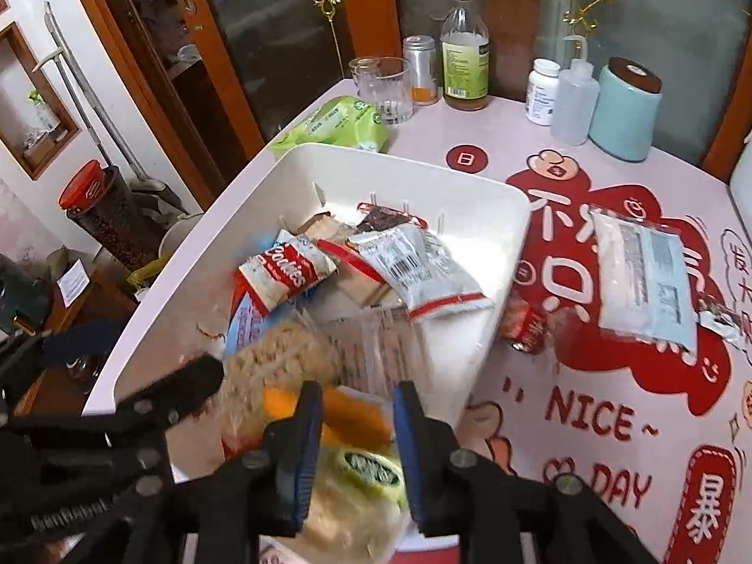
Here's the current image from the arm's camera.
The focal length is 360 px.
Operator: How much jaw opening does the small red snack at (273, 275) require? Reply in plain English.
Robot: Side to side, the width of the small red snack at (273, 275) is about 7.4 cm.
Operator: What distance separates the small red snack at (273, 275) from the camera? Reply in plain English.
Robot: The small red snack at (273, 275) is at a depth of 30.7 cm.
